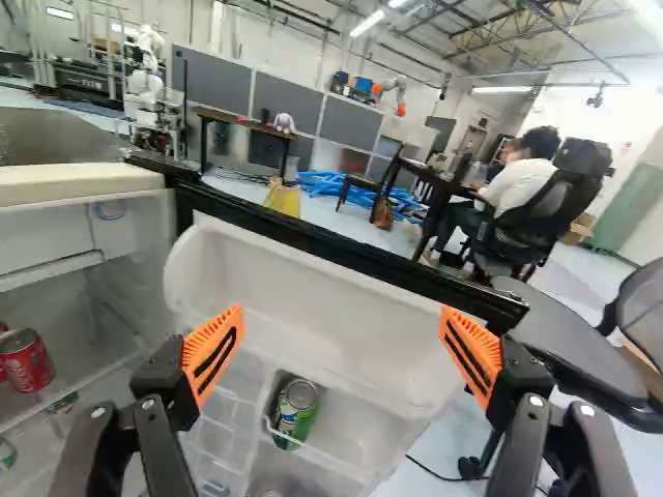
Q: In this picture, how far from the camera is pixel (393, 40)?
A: Estimated at 6.21 meters.
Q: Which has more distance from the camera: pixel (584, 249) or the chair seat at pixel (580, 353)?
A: I'd go with pixel (584, 249).
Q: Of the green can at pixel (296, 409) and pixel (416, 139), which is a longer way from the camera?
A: It would be pixel (416, 139).
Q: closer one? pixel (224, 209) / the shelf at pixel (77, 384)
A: Pixel (224, 209) is closer to the camera.
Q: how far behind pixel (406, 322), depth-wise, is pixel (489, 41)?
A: 5.35 meters, approximately.
